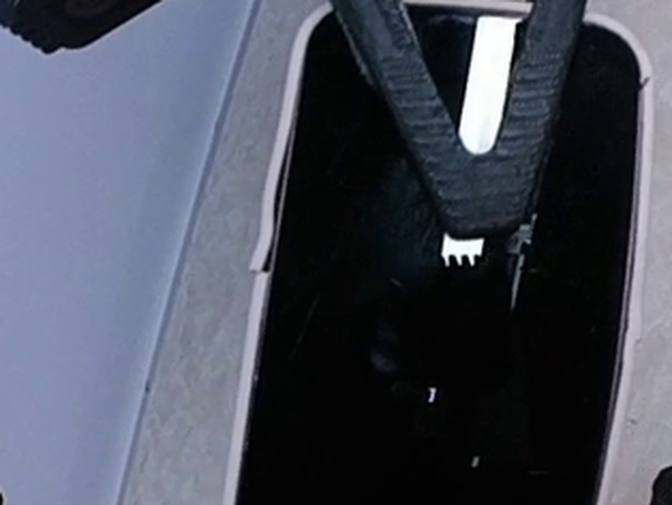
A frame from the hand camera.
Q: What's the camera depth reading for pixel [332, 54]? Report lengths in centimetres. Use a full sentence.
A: The z-distance from the camera to pixel [332, 54] is 15.1 cm.
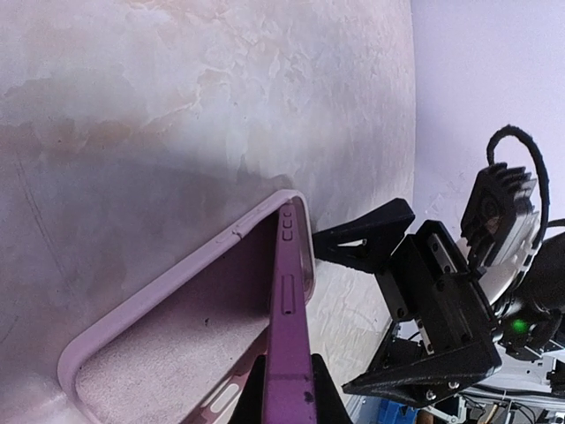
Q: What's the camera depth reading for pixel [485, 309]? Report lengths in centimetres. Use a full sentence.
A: The z-distance from the camera to pixel [485, 309] is 15.8 cm.
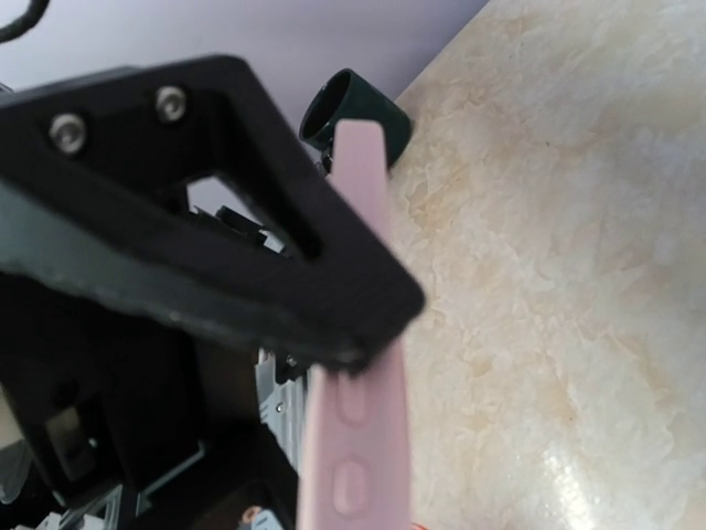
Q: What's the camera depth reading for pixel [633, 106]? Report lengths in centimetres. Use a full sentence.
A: The z-distance from the camera to pixel [633, 106] is 34.1 cm.
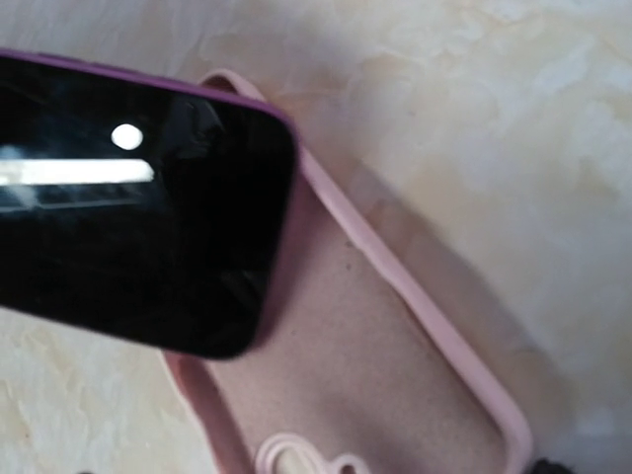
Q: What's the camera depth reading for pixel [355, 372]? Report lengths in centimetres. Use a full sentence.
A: The z-distance from the camera to pixel [355, 372] is 12.0 cm.
